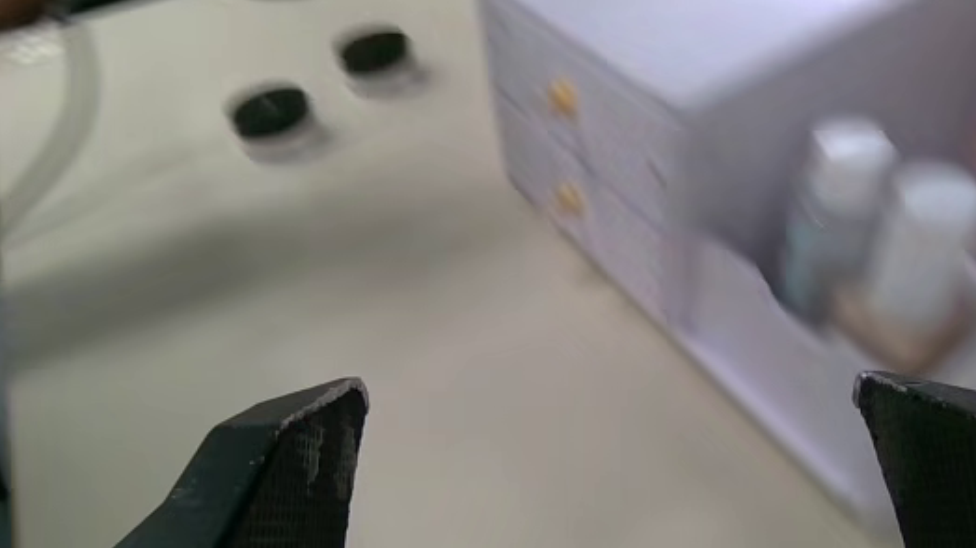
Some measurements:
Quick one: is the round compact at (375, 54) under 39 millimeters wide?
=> no
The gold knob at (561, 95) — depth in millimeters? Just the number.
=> 331
